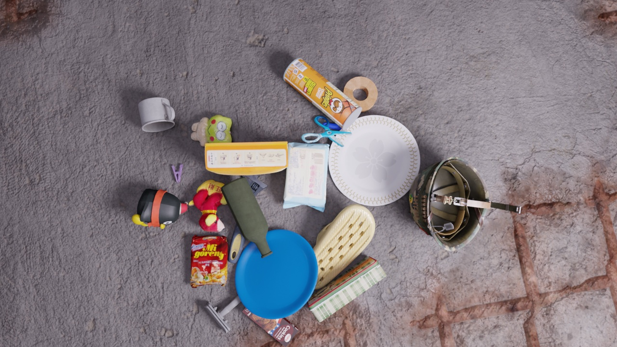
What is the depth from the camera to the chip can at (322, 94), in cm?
116.7
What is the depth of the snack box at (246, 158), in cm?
110.4
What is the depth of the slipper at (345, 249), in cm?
114.1
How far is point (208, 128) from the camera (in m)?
1.16
